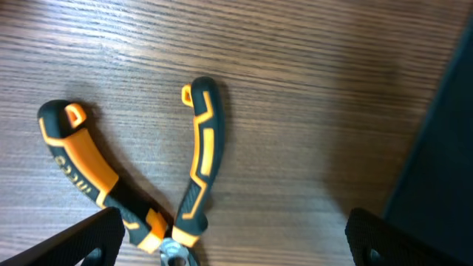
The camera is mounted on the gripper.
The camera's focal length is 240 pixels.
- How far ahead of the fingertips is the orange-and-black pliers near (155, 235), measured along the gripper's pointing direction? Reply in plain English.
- 3.1 cm from the fingertips.
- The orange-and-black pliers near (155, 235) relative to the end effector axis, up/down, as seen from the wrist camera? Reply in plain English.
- You need 4.6 cm down.
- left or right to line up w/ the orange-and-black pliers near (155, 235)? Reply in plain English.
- Should be left.
